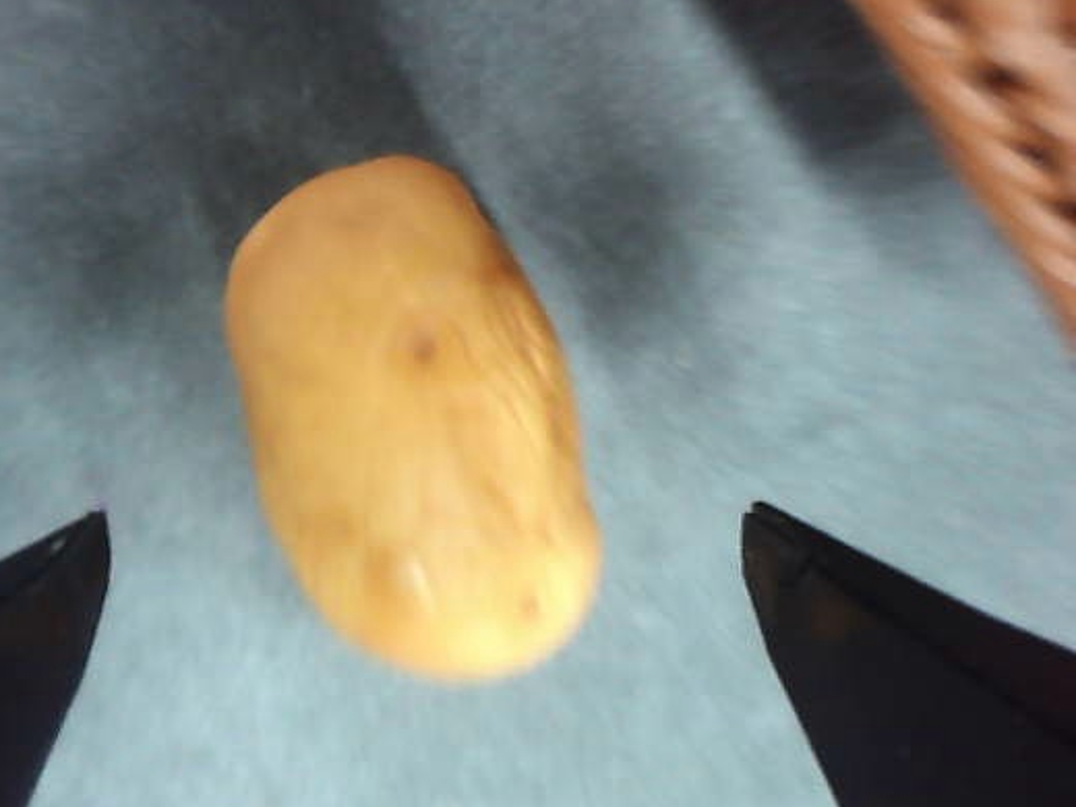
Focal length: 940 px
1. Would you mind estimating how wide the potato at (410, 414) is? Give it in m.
I'd say 0.053 metres.
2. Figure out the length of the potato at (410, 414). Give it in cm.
around 8.3 centimetres
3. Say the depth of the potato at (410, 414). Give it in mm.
Its depth is about 143 millimetres.
